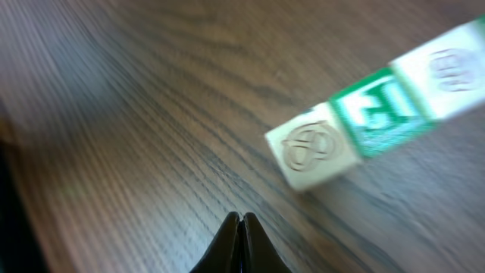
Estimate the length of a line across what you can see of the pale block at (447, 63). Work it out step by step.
Physical size ~ 2.9 cm
Edges: (435, 39), (469, 107)
Size in pixels = sqrt((469 - 435)**2 + (107 - 39)**2) = 76 px
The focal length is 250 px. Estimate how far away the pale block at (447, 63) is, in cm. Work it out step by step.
Depth = focal length * physical size / size in pixels = 250 * 2.9 / 76 = 9.5 cm
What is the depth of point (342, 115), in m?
0.102
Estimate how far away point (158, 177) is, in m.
0.159
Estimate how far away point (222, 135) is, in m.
0.150
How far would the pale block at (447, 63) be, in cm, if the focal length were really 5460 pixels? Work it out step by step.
Depth = focal length * physical size / size in pixels = 5460 * 2.9 / 76 = 208.3 cm
